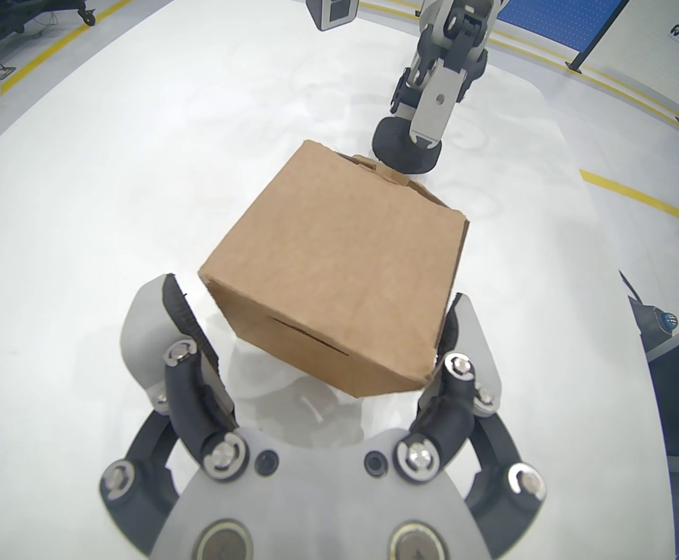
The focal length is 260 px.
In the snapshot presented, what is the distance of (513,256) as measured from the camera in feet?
0.71

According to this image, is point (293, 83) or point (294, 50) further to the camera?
point (294, 50)

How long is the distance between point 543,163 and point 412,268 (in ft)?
1.12

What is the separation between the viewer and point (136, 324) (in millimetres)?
79

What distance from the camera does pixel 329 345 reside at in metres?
0.08

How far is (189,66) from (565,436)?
467 mm

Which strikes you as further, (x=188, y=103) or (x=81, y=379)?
(x=188, y=103)

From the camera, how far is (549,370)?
0.577ft

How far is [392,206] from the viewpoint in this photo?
0.11m

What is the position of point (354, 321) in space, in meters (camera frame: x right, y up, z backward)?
(0.009, -0.012, -0.081)

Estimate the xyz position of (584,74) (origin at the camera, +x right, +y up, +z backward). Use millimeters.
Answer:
(2374, 1917, -2016)

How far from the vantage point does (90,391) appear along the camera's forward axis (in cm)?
12.5

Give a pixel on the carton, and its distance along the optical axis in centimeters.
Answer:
[333,265], 9.0 centimeters

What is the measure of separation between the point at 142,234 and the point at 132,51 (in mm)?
261

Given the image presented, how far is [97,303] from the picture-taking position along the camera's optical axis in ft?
0.47

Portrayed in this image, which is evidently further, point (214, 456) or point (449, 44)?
point (449, 44)

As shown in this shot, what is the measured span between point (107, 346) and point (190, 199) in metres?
0.11

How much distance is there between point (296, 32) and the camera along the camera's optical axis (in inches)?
12.76
